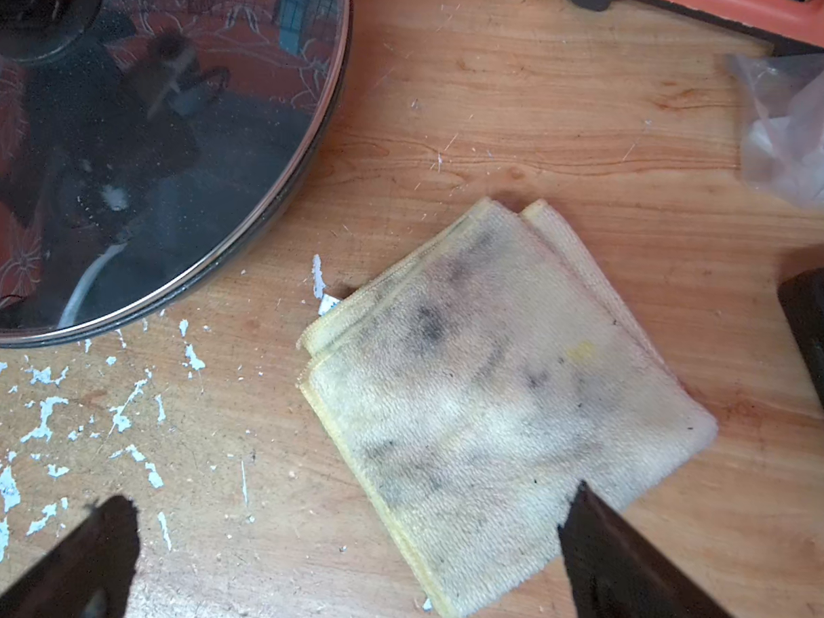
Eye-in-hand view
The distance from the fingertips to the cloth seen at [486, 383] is 16.5 cm.
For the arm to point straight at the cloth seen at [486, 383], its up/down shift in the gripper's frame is 7.7 cm down.
